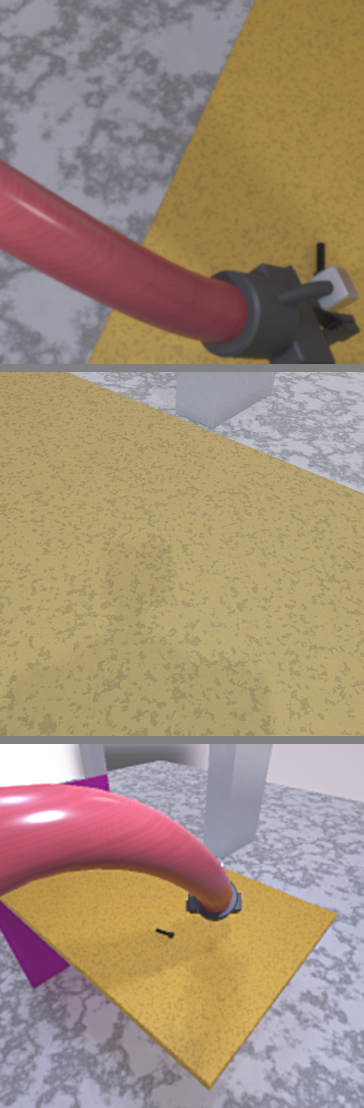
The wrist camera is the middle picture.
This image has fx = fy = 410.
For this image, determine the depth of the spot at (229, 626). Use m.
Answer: Approximately 0.317 m
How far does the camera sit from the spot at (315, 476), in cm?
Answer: Approximately 47.9 cm
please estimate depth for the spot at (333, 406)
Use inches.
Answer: Approximately 94.5 in
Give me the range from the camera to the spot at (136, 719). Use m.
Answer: Approximately 0.259 m
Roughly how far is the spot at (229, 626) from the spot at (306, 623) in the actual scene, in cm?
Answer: Approximately 6.1 cm
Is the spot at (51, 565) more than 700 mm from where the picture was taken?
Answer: No
